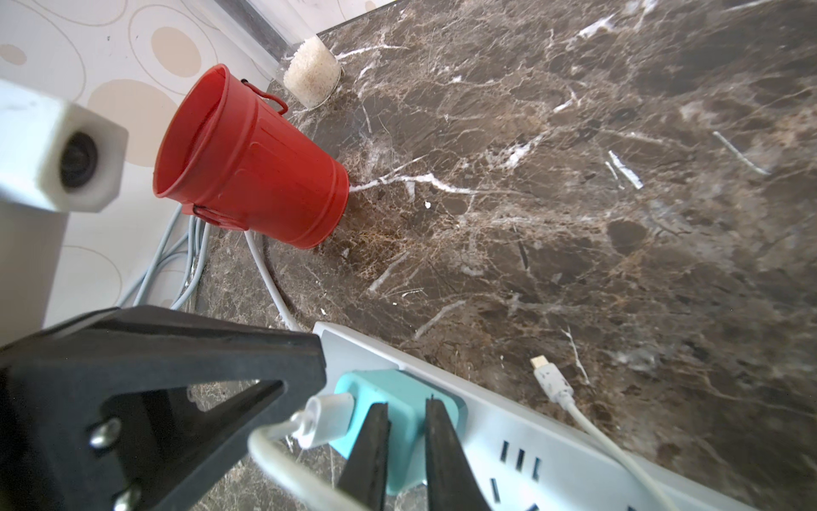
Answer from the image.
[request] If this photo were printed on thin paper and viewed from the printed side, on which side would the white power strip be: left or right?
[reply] Right.
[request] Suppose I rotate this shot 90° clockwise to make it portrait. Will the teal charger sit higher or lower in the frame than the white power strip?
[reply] Higher.
